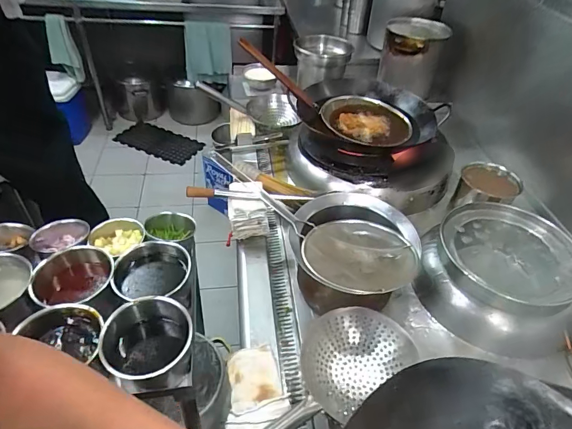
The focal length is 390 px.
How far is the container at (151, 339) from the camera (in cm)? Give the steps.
Edge pixels: (146, 296), (146, 392)
Physical size ~ 18.4 cm
Size in the image = 392 - 296 = 96 px
Depth = focal length * physical size / size in the image = 390 * 18.4 / 96 = 74.7 cm
